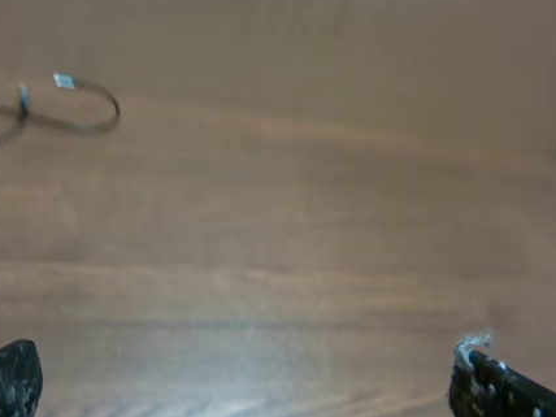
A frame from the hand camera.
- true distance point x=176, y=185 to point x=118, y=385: 29.4 centimetres
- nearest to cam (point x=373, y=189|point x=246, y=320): Point x=246, y=320
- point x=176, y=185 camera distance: 60.7 centimetres
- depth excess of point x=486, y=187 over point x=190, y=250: 32.0 centimetres
